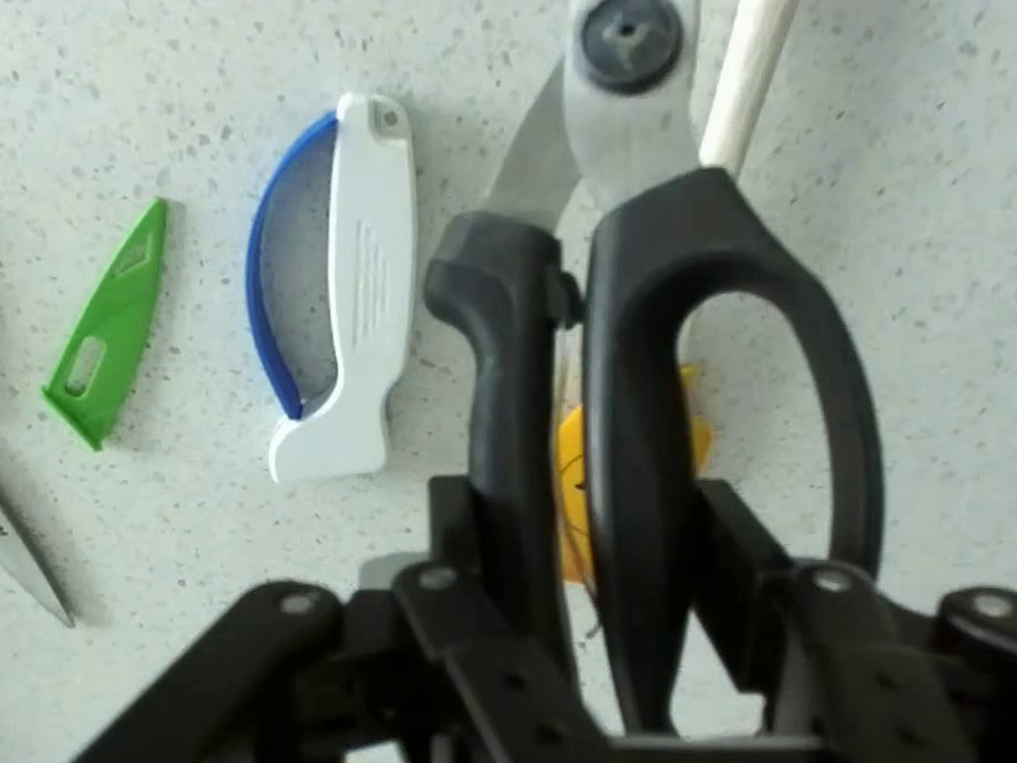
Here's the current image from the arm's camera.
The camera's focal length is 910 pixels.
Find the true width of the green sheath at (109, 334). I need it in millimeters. 25 millimeters
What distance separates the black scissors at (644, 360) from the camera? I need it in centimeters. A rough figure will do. 15 centimeters
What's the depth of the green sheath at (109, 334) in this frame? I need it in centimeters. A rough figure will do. 34 centimeters
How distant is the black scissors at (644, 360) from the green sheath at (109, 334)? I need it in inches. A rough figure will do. 9 inches
